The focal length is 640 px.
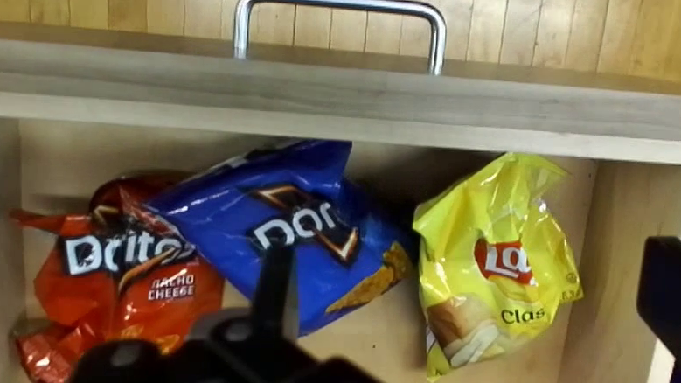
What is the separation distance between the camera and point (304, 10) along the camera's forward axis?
3.232ft

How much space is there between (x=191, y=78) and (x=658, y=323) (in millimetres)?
189

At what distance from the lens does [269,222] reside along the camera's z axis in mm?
313

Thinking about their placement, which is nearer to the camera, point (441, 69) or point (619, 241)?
point (441, 69)

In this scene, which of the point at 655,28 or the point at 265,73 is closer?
the point at 265,73

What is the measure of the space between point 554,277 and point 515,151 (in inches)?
3.44

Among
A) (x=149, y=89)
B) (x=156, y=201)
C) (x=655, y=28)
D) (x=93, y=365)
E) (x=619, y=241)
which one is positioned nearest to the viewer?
(x=93, y=365)

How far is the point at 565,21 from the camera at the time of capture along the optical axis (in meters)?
1.032

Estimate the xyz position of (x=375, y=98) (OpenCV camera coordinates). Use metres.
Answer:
(0.015, -0.039, 0.269)

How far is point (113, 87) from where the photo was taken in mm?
256

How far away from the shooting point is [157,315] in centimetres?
34.8

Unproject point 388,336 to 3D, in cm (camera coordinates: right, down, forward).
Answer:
(3.1, 9.4, 41.6)

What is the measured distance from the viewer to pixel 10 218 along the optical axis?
35.4 centimetres

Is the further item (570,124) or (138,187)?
(138,187)

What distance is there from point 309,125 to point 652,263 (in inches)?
6.42

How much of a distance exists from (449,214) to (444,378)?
154 millimetres

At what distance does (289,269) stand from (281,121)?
0.147 meters

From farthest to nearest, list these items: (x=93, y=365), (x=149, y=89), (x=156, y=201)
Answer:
(x=156, y=201) → (x=149, y=89) → (x=93, y=365)

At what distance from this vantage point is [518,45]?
1.035 metres

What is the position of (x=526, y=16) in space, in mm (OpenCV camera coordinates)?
(297, -280, 1024)

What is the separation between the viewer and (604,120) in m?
0.281

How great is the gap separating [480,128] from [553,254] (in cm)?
10.3

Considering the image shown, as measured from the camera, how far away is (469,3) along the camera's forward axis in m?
1.009
